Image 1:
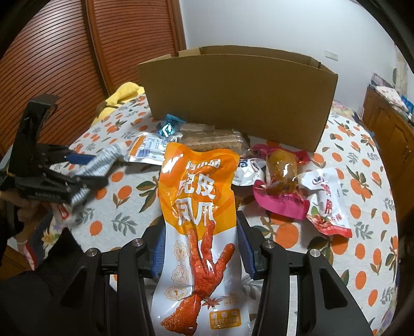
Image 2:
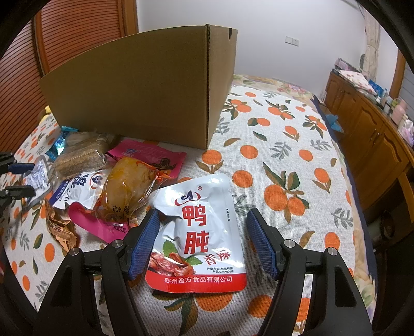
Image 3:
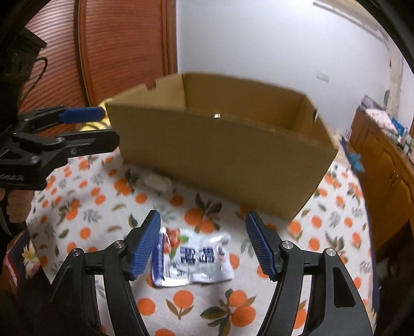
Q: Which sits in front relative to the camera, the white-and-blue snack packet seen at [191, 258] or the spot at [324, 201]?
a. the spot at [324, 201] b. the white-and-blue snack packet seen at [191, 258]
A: b
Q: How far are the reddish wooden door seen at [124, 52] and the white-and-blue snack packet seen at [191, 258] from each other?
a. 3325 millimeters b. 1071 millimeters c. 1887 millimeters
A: b
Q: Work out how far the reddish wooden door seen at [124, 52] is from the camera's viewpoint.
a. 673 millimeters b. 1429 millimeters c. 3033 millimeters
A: a
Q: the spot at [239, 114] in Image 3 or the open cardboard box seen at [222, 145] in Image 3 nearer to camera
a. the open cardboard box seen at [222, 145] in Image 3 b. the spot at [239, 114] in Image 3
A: a
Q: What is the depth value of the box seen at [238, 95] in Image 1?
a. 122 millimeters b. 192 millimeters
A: b
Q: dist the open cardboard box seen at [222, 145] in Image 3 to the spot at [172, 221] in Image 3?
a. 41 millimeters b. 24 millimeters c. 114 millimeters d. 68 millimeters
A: c
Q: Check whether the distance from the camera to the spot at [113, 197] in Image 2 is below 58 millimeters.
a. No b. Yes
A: a
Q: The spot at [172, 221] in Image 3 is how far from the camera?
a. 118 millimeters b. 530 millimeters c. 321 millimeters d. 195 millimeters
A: d
